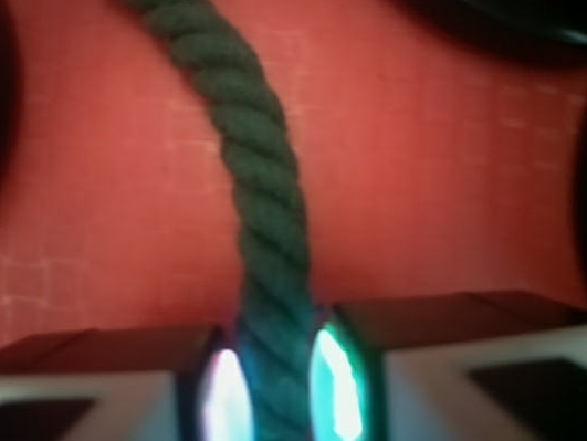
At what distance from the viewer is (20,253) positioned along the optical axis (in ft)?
0.227

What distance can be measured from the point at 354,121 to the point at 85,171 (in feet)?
0.180

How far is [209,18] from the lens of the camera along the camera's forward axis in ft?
0.228

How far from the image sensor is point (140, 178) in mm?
71

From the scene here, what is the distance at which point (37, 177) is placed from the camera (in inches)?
2.74

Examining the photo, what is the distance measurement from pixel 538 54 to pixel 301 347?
3.04 inches

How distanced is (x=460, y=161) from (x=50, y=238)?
0.084 meters

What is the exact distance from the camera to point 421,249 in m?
0.074

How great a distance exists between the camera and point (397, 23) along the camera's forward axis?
0.244 ft

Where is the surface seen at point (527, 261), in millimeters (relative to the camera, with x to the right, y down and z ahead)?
(49, 8, 75)

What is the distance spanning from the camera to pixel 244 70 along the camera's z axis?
0.071 meters

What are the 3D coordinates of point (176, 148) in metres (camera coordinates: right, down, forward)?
(-0.023, -0.014, 0.071)

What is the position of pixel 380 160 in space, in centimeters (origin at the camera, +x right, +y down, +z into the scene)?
(1.8, -1.2, 7.4)

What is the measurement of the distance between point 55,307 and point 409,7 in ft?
0.310

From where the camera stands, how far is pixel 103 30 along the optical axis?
0.071 m

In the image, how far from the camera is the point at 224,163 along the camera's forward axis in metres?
0.071

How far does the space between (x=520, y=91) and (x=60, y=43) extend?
0.097 m

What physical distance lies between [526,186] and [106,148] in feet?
0.283
